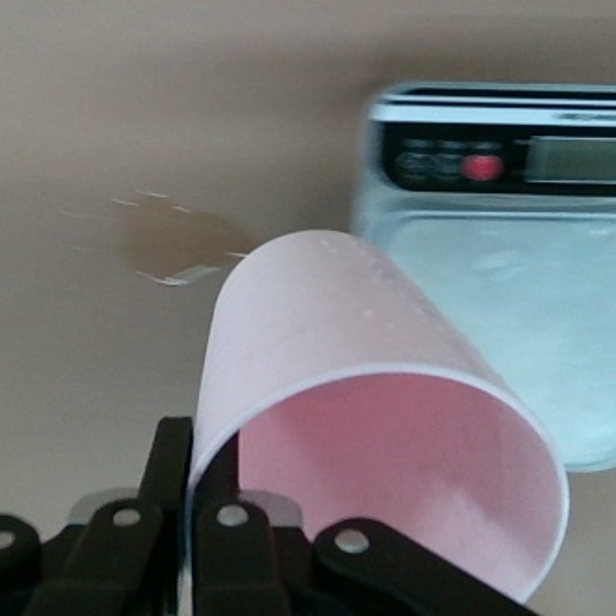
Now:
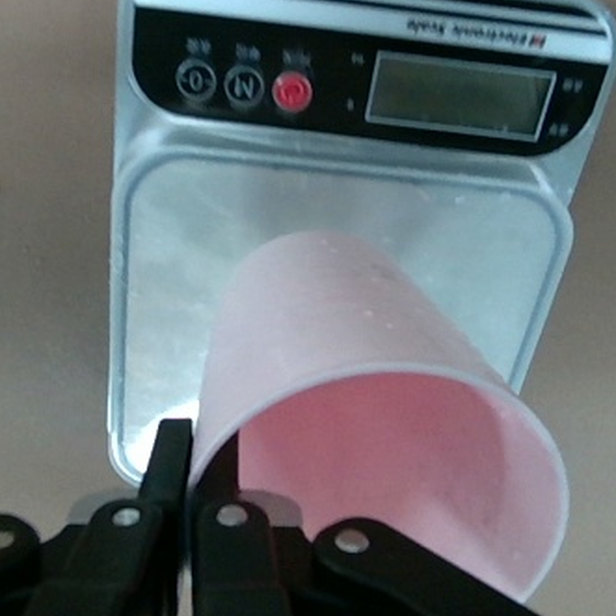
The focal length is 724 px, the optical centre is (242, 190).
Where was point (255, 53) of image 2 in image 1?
[456, 144]
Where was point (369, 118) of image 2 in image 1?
[532, 180]
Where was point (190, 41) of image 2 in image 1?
[413, 141]
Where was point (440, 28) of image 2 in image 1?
[578, 117]
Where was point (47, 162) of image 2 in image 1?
[295, 229]
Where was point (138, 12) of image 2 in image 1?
[380, 125]
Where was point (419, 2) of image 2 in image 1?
[563, 102]
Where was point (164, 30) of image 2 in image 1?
[396, 135]
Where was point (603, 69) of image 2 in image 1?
out of view
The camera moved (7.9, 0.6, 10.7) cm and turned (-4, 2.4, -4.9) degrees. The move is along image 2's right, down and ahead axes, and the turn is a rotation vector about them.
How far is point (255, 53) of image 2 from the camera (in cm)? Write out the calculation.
Same point in image 1: (456, 144)
Lens distortion: small
With the camera's turn undone = (456, 144) rotated by (4, -2.4, 4.9) degrees = (430, 111)
Shift in x = 430 − 255 = 175 px
Pixels from centre = 430 − 242 = 188 px
Depth = (focal length × move right − pixels from centre × move ahead) / shift = (724 × 7.9 − 188 × 10.7) / 175 = (5719.6 − 2011.6) / 175 = 3708 / 175 = 21.2 cm
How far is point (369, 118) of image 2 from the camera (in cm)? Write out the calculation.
Same point in image 1: (532, 180)
Lens distortion: small
With the camera's turn undone = (532, 180) rotated by (4, -2.4, 4.9) degrees = (500, 153)
Shift in x = 500 − 369 = 131 px
Pixels from centre = 500 − 242 = 258 px
Depth = (focal length × move right − pixels from centre × move ahead) / shift = (724 × 7.9 − 258 × 10.7) / 131 = (5719.6 − 2760.6) / 131 = 2959 / 131 = 22.6 cm
